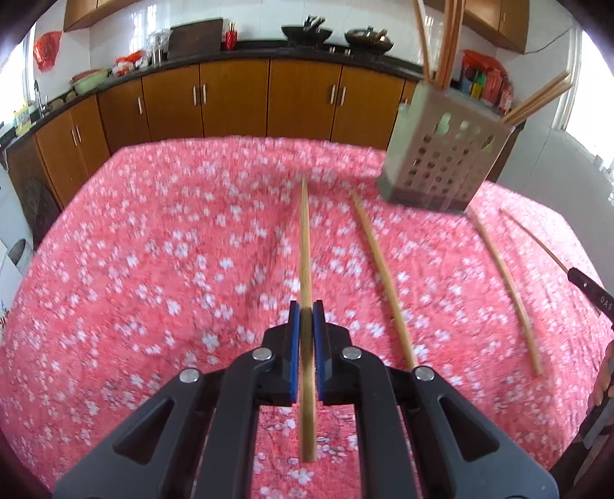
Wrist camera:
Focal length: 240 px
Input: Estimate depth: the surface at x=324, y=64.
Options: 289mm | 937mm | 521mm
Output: 937mm
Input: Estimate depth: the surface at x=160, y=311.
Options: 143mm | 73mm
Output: 143mm
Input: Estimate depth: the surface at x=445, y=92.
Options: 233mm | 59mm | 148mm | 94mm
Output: 148mm
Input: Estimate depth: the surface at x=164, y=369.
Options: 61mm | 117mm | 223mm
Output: 117mm
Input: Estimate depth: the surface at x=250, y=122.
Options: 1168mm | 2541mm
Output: 1168mm
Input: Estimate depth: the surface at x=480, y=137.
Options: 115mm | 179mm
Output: 179mm
